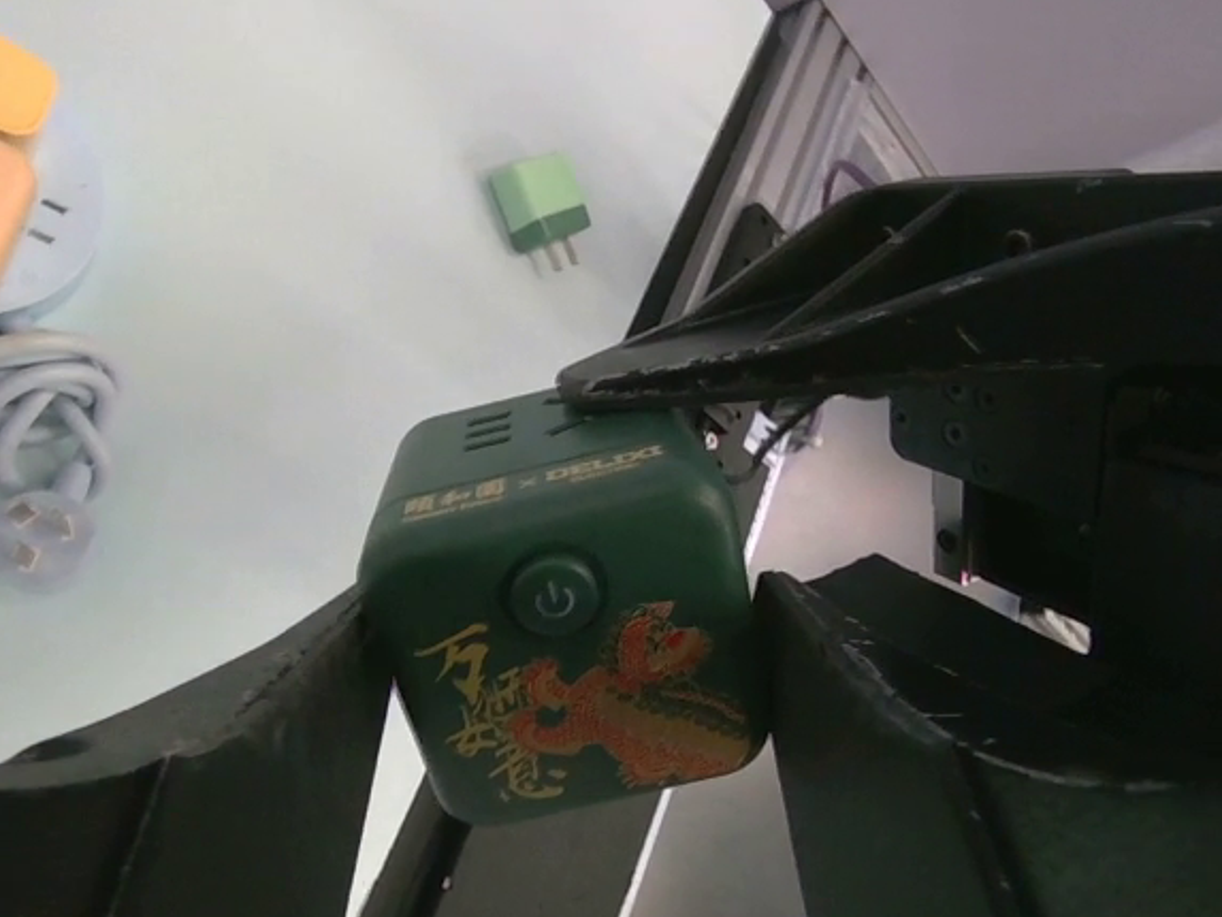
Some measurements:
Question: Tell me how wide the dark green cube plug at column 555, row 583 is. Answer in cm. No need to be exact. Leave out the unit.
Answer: 6

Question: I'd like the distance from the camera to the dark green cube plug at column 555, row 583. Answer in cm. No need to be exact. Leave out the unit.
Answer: 12

